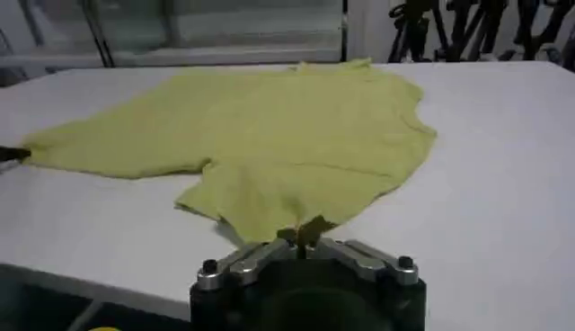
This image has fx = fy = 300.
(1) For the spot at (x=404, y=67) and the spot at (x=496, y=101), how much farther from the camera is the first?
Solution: 17.5 centimeters
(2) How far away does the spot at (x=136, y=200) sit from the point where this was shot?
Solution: 29.2 centimeters
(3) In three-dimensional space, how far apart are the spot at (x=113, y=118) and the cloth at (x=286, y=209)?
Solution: 38.9 centimeters
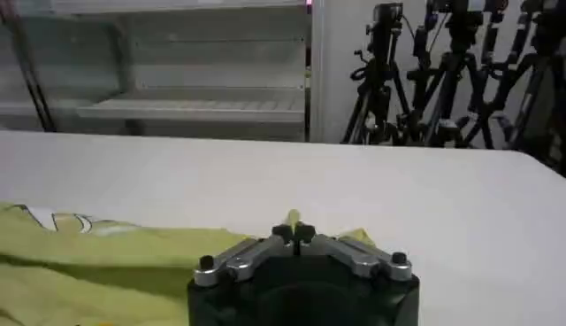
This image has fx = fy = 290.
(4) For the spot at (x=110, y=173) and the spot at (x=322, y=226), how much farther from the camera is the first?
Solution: 13.7 centimeters
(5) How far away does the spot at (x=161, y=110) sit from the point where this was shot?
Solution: 108.8 centimeters
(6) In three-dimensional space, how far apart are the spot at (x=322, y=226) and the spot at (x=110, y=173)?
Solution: 35.9 centimeters
